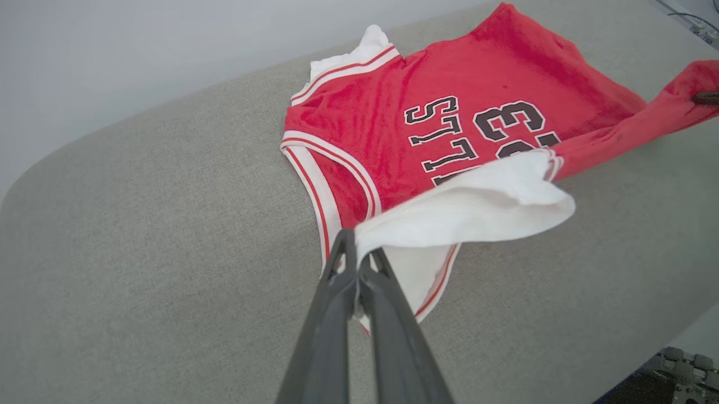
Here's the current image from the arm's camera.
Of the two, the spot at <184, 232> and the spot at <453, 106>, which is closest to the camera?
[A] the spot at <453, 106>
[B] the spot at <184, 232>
B
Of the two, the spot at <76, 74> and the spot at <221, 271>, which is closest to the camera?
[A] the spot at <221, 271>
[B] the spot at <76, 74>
A
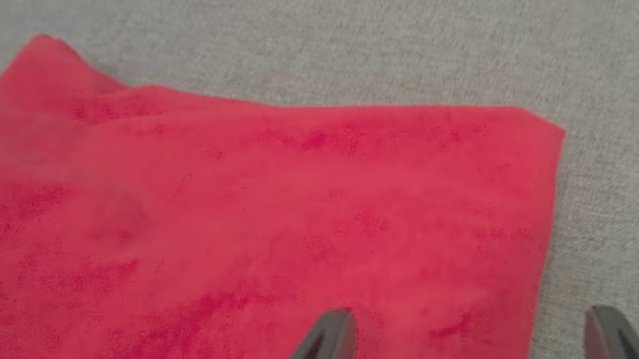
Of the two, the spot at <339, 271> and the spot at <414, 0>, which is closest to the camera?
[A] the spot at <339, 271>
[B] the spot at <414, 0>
A
